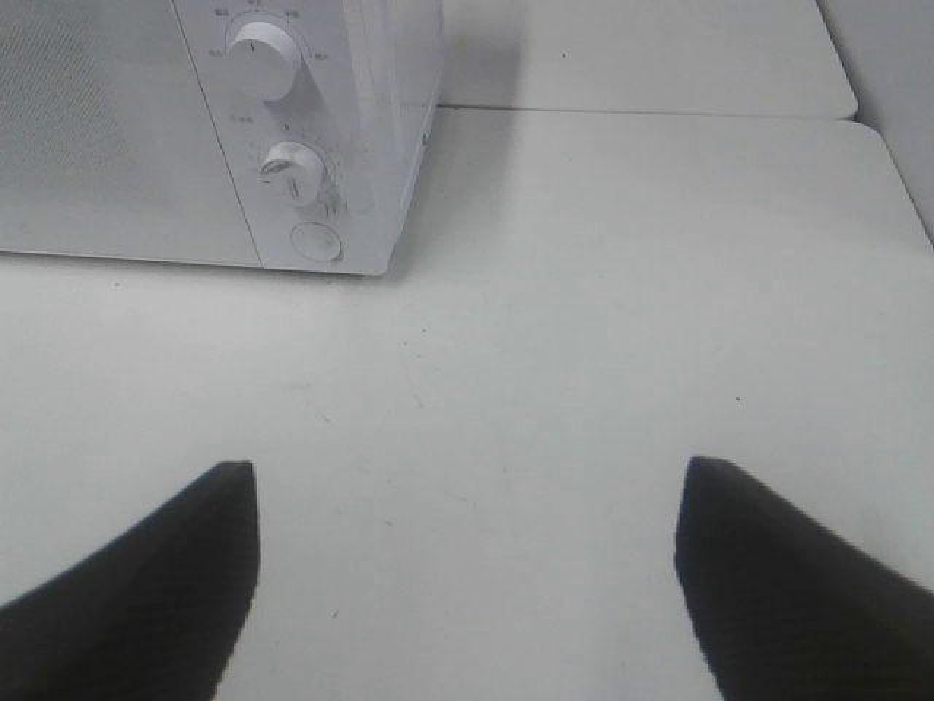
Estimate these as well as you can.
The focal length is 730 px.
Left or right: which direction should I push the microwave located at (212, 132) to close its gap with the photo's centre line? right
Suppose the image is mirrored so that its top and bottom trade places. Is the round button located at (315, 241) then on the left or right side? left
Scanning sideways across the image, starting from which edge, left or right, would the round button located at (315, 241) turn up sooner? left
